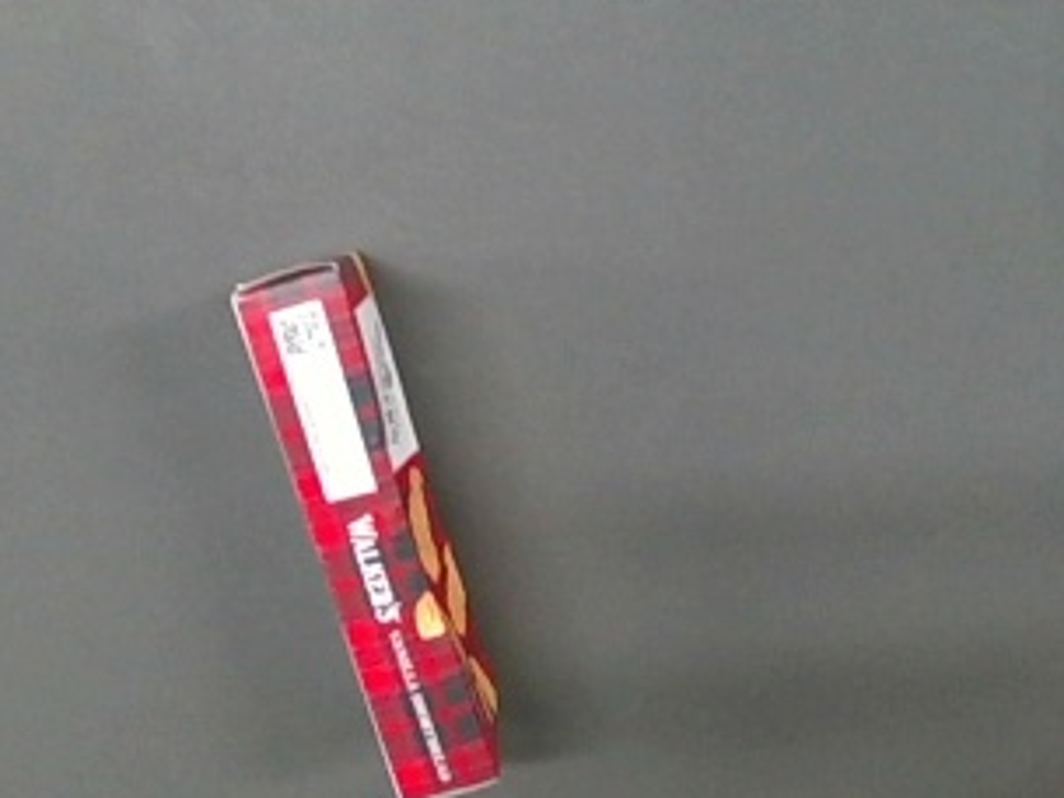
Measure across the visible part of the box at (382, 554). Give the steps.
Physical size ≈ 21.2 cm
Edge pixels: (294, 270), (457, 792)
Size in the image = √((457 − 294)² + (792 − 270)²) = 547 px
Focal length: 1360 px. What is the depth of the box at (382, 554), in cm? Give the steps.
Distance = focal length × physical size ÷ size in the image = 1360 × 21.2 ÷ 547 = 52.7 cm
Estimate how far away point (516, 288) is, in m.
0.587
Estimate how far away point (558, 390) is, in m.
0.597
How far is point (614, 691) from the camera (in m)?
0.633
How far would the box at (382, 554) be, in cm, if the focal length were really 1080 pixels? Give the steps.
Distance = focal length × physical size ÷ size in the image = 1080 × 21.2 ÷ 547 = 41.9 cm
